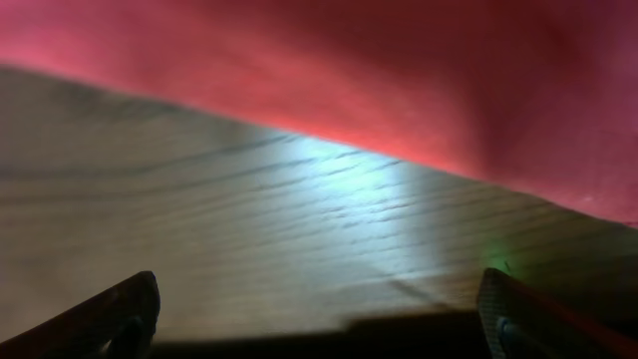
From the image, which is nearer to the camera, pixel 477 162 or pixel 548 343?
pixel 548 343

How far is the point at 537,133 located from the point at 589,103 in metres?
0.02

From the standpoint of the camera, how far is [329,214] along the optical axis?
0.14 metres

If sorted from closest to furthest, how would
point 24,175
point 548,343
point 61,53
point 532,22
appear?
1. point 548,343
2. point 532,22
3. point 61,53
4. point 24,175

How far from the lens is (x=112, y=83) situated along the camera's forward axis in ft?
0.39

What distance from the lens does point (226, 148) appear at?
12.9cm

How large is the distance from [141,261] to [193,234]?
40mm

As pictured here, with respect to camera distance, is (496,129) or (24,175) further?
(24,175)

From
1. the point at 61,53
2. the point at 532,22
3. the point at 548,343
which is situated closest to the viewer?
the point at 548,343

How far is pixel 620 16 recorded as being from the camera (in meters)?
0.09

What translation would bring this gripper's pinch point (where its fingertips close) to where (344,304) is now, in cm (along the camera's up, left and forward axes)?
(-3.1, -1.5, 7.4)

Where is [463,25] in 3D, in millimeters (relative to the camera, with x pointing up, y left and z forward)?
(46, -45, 97)

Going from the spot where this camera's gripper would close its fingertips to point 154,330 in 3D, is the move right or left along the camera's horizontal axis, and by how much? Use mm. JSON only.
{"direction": "left", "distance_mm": 48}

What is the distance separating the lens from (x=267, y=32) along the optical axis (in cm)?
10.4

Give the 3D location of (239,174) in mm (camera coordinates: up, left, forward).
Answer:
(2, 32, 134)

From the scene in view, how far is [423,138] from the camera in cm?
11.7

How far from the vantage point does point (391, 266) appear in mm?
151

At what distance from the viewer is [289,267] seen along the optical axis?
159mm

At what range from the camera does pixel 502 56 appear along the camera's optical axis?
100 mm

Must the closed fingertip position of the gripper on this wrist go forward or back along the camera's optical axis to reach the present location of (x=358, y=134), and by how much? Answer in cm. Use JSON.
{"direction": "forward", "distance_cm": 2.4}

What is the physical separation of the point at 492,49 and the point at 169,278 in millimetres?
180

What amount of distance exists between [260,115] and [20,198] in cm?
13.3

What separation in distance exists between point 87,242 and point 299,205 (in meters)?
0.12

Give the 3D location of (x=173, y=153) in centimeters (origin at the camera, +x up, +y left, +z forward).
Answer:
(1.0, 5.8, 13.3)

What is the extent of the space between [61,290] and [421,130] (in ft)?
0.73

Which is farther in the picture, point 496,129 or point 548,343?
point 496,129

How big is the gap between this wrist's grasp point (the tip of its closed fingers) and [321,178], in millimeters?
50
